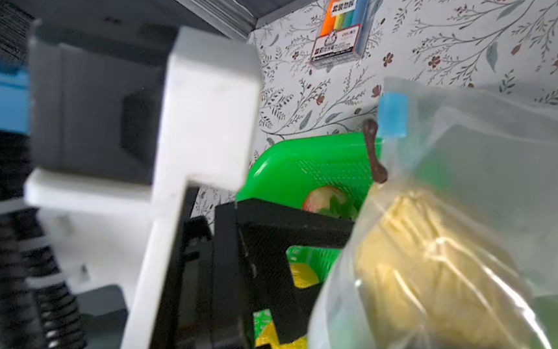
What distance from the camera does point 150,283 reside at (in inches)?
4.40

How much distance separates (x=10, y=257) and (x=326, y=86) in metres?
0.523

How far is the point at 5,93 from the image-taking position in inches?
4.18

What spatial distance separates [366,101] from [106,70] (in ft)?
1.497

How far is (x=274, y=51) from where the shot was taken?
0.766 m

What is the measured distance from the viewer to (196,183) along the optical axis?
4.10 inches

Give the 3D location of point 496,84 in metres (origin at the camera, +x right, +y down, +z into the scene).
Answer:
(0.203, -0.078, 0.381)

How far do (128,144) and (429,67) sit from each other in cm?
42.1

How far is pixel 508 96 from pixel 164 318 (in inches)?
13.59

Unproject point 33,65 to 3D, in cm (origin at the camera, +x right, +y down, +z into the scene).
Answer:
(-4.6, -1.9, 9.5)

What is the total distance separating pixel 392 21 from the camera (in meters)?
0.535

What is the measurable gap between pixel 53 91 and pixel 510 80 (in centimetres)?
37.9

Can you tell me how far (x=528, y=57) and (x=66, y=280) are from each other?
387mm

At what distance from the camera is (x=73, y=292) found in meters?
0.128

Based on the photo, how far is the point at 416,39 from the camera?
49.1 cm

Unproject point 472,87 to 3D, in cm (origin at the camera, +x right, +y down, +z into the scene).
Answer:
(18.9, -7.9, 40.3)

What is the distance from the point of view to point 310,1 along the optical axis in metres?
0.726

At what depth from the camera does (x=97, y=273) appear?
0.124m
